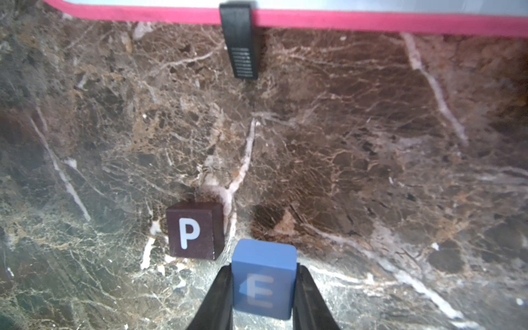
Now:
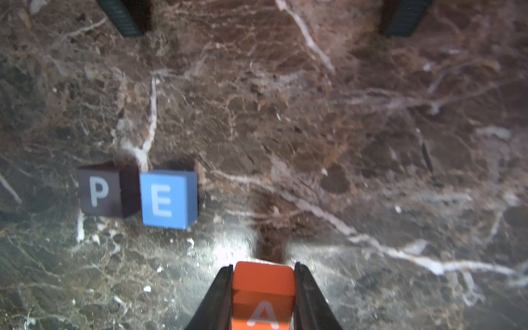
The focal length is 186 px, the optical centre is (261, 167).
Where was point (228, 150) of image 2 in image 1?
[325, 206]
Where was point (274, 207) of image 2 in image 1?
[368, 273]
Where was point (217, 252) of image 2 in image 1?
hidden
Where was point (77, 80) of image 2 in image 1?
[169, 109]
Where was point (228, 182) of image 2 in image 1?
[319, 238]
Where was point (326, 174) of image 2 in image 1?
[436, 249]
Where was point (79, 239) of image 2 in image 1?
[143, 266]
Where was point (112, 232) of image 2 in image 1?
[180, 266]
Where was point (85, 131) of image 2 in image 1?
[170, 161]
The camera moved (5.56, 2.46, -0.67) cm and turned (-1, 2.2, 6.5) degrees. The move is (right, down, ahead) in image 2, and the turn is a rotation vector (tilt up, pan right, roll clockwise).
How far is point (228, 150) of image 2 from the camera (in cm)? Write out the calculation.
Same point in image 1: (325, 206)
Lens distortion: small
Corrected for the turn = (325, 206) rotated by (1, -2.2, -6.5) degrees = (321, 195)
Disparity in x = 321 - 228 = 93 px
Pixels from centre = 321 - 261 = 60 px
Depth = (focal length * move right - pixels from centre * move ahead) / disparity = (186 * 5.56 - 60 * (-0.67)) / 93 = (1034.16 - (-40.2)) / 93 = 1074.36 / 93 = 11.6 cm
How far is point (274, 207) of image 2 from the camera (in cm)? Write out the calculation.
Same point in image 1: (368, 273)
Lens distortion: small, but non-square pixels can throw off triangulation
Estimated depth: about 11.7 cm
